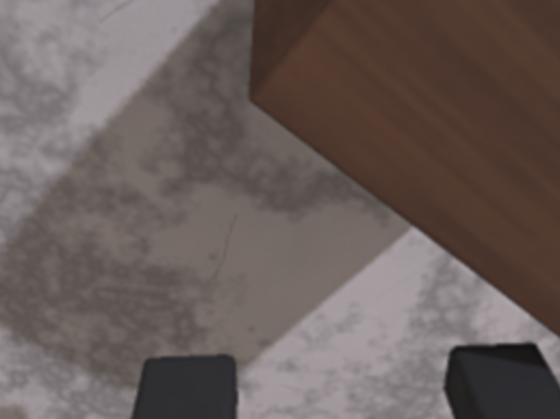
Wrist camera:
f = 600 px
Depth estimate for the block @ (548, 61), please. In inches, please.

2.3in.

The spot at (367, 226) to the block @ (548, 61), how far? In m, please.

0.081m.

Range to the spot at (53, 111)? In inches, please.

4.8in.

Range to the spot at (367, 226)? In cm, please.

13.8cm.

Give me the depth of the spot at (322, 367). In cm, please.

16.1cm.

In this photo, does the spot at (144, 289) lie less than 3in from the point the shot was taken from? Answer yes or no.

No.

